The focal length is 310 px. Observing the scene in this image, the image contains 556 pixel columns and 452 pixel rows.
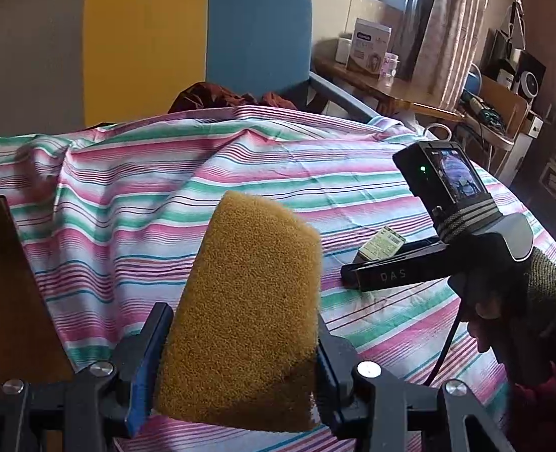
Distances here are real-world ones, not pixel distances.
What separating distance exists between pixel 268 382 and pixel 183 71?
0.928 metres

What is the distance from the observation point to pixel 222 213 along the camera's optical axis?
0.113 m

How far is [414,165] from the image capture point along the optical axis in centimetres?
21.1

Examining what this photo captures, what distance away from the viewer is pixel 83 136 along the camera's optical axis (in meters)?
0.427

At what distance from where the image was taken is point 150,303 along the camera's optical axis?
21.2 cm

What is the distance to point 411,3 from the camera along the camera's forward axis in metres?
1.195

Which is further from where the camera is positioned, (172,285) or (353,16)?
(353,16)

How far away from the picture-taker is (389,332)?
256 millimetres

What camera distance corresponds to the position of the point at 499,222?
186mm

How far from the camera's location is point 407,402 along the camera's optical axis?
0.070 meters

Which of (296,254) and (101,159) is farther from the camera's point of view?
(101,159)

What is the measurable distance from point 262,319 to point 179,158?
0.345 metres

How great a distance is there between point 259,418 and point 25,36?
41.38 inches

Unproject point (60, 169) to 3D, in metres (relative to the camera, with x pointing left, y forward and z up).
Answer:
(0.247, 0.287, 0.066)

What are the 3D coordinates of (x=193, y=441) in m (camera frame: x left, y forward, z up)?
(0.046, 0.149, -0.131)

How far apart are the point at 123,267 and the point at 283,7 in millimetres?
985

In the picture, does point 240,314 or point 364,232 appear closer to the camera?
point 240,314

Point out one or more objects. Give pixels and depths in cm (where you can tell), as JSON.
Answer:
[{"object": "striped sheet", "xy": [120, 197], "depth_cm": 30.8}, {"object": "tan sponge", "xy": [241, 319], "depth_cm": 9.3}, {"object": "gold-lined box", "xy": [4, 257]}]
